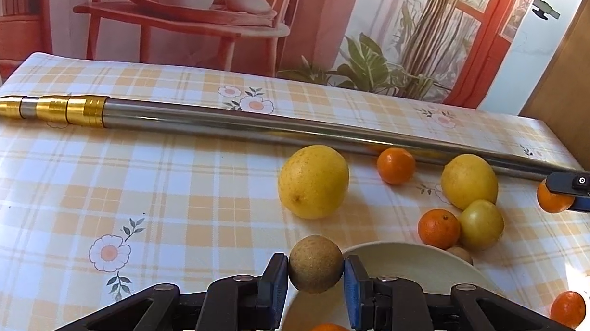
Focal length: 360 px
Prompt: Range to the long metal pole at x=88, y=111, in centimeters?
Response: approximately 28.4 cm

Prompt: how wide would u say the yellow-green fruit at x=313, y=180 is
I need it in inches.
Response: approximately 2.1 in

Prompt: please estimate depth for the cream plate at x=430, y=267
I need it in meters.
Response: approximately 0.265 m

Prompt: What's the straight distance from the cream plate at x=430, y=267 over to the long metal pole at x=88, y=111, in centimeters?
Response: approximately 32.8 cm

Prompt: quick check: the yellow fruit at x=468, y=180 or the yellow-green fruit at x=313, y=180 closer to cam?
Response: the yellow-green fruit

